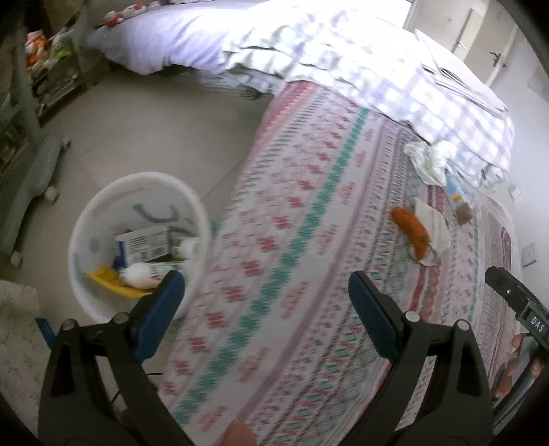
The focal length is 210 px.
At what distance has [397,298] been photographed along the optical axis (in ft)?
0.606

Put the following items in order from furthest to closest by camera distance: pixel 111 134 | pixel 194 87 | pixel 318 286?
pixel 194 87, pixel 111 134, pixel 318 286

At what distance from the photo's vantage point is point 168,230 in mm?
302

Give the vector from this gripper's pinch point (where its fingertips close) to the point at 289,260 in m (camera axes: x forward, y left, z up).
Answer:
(0.062, -0.021, -0.006)

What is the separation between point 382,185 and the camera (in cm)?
25.3

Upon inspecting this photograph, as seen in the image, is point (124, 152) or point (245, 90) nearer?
point (124, 152)

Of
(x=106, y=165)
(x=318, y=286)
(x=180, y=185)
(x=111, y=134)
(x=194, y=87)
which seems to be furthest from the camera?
(x=194, y=87)

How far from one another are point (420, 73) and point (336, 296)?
1.274 ft

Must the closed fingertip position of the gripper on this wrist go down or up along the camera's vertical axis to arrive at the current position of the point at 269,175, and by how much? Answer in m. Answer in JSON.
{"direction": "up", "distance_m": 0.080}

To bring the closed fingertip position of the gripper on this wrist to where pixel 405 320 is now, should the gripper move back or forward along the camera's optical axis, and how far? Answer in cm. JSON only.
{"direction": "back", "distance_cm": 6.9}

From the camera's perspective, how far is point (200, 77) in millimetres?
727

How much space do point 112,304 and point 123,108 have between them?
0.938m

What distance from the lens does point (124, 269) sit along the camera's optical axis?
0.723ft

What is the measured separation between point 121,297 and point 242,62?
45.9 cm

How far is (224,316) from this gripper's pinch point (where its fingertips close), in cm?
6.8

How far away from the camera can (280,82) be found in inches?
16.07

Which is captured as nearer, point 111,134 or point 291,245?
point 291,245

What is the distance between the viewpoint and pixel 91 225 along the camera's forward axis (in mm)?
203

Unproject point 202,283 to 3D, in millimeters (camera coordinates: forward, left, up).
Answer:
(172, 55, -59)

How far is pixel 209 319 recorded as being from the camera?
0.517 ft

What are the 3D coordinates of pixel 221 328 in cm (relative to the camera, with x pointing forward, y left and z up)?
(15.6, 3.8, -9.4)

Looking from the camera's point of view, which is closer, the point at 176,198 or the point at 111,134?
the point at 176,198

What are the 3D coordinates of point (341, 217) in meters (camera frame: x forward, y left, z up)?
(0.221, -0.082, -0.002)

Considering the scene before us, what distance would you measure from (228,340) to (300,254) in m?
0.103

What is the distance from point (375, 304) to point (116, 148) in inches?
33.67

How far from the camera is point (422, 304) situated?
18.3 cm

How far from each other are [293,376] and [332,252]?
0.125 metres
